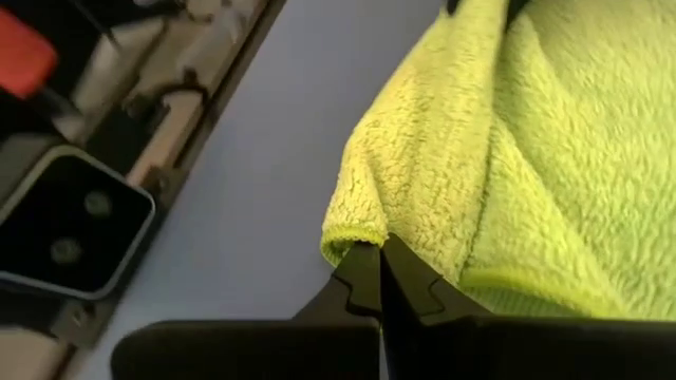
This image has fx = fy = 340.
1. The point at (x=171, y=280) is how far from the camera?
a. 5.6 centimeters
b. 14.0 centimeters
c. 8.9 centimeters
b. 14.0 centimeters
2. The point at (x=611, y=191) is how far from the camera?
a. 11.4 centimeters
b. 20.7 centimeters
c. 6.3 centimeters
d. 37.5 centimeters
a. 11.4 centimeters
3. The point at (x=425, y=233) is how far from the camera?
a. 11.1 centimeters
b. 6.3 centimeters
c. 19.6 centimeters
a. 11.1 centimeters
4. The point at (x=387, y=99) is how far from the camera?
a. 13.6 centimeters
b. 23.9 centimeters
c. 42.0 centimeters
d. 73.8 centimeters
a. 13.6 centimeters
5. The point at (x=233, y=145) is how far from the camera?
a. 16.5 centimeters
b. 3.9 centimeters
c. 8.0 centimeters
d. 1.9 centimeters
a. 16.5 centimeters
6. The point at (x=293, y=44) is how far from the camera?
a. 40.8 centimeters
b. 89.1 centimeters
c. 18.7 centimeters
c. 18.7 centimeters
